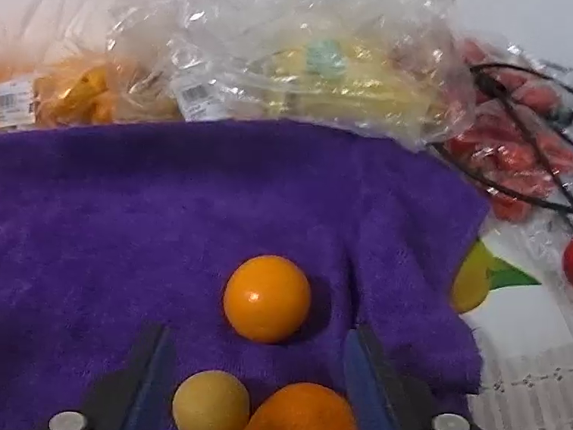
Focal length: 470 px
<question>depth check: the yellow-green fruit at 210,407 vs the purple towel, which is farther
Answer in a sentence.</question>
<answer>The purple towel is further.</answer>
<question>how far apart the purple towel at 79,236 and the yellow-green fruit at 210,407
Round it. Tell me briefly.</question>
<answer>Close to 5in.</answer>
<question>0.5in of clearance, enough for the small orange at 269,290?</question>
<answer>no</answer>
